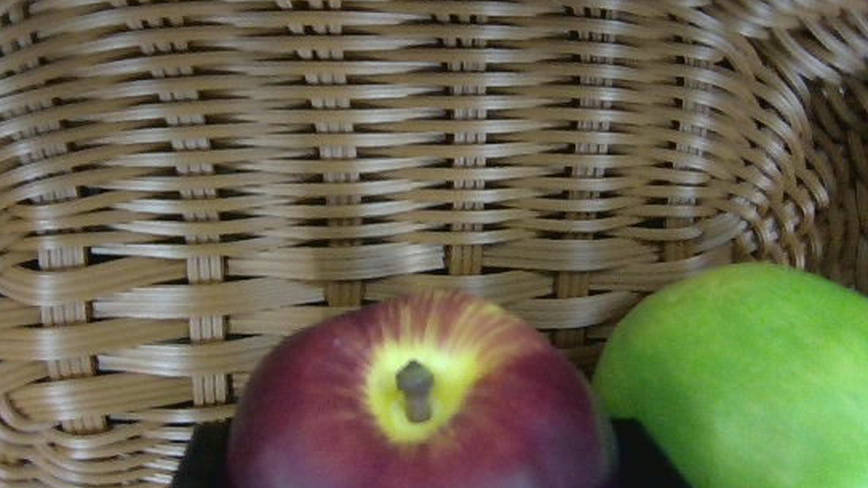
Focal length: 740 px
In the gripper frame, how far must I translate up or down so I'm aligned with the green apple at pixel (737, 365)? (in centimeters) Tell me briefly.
Approximately 1.9 centimetres up.
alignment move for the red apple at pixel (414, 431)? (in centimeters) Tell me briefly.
You'd go 0.2 centimetres to the left and 2.0 centimetres up.
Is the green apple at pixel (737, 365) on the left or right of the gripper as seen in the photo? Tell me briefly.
Pretty sure it's right.
